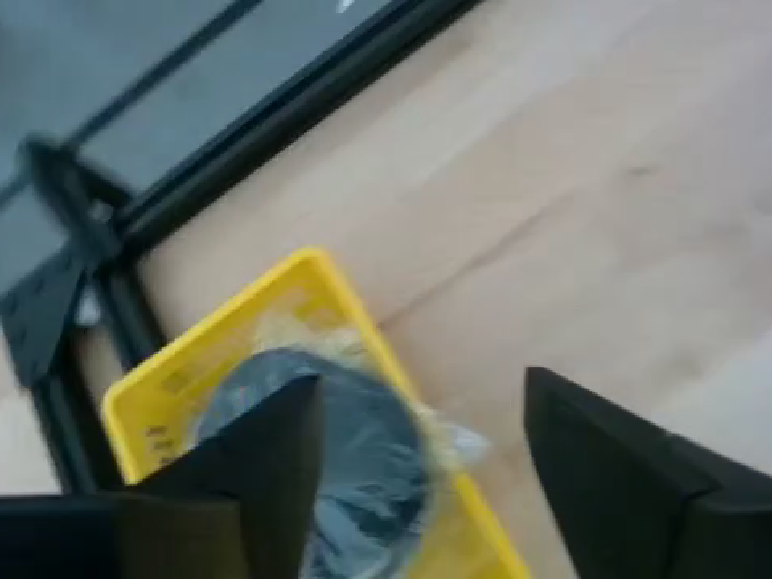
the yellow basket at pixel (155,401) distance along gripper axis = 9.4 centimetres
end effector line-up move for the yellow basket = 10.2 centimetres to the left; 6.1 centimetres down
